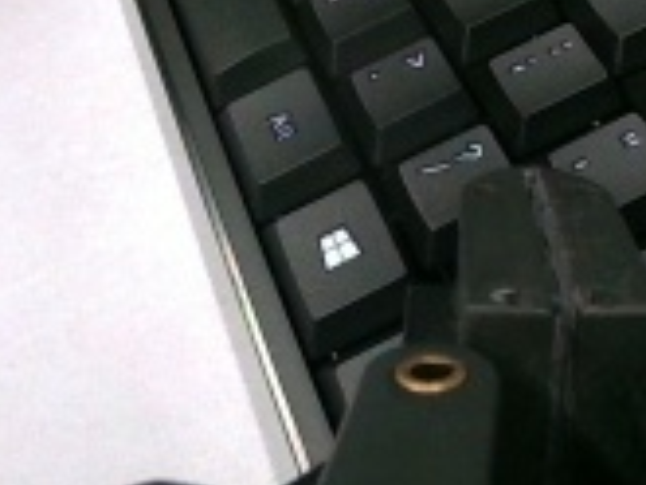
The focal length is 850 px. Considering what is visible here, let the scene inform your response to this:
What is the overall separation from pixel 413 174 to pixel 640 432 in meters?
0.059

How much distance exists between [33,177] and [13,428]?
4.7cm

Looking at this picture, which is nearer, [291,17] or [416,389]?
[416,389]

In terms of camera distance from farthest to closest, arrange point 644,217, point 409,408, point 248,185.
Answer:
1. point 248,185
2. point 644,217
3. point 409,408

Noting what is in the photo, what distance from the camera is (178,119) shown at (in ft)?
0.476

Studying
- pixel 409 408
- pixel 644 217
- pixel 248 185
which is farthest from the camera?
pixel 248 185

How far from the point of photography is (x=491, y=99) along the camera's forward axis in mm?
125

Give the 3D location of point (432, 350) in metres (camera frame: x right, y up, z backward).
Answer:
(0.009, -0.009, -0.070)

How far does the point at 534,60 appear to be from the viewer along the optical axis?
0.122 m

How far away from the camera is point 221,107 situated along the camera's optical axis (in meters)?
0.142

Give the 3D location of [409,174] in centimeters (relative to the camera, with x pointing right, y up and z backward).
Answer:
(1.3, 1.0, -12.1)

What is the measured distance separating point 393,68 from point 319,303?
0.127 ft

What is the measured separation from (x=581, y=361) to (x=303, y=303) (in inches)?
2.13

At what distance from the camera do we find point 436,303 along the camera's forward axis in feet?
0.274

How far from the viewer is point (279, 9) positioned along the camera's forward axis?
5.67 inches

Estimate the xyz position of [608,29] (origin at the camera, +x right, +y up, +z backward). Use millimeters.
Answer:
(43, 32, -121)

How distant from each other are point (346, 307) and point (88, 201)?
0.210ft

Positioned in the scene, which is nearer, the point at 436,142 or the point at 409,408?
the point at 409,408

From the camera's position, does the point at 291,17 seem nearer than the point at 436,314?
No

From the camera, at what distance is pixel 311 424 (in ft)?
0.327

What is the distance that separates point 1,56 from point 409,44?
0.306ft

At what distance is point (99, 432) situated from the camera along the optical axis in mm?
137

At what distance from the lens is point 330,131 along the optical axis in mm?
128
